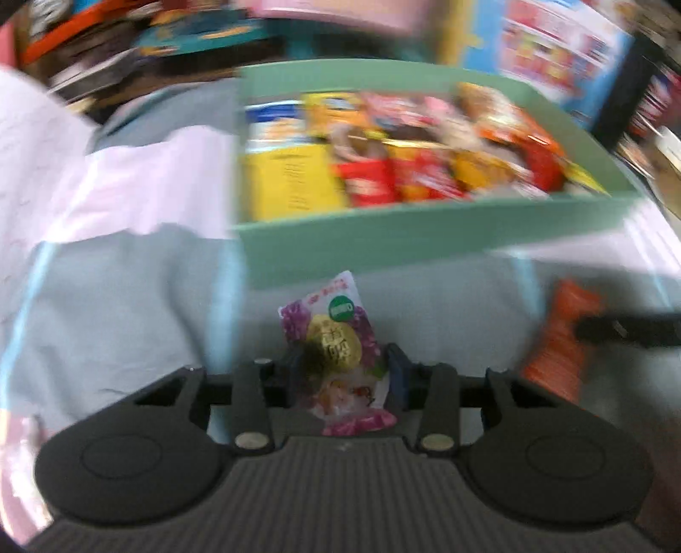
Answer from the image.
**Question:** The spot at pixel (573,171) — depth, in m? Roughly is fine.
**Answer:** 0.22 meters

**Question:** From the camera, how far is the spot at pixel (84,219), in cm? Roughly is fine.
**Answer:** 22 centimeters

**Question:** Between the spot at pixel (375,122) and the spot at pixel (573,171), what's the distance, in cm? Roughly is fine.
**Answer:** 19 centimeters

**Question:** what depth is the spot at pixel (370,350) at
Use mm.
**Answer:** 147 millimeters

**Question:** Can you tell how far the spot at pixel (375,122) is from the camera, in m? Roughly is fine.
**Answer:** 0.27 meters

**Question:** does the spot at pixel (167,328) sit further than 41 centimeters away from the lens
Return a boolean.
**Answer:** False

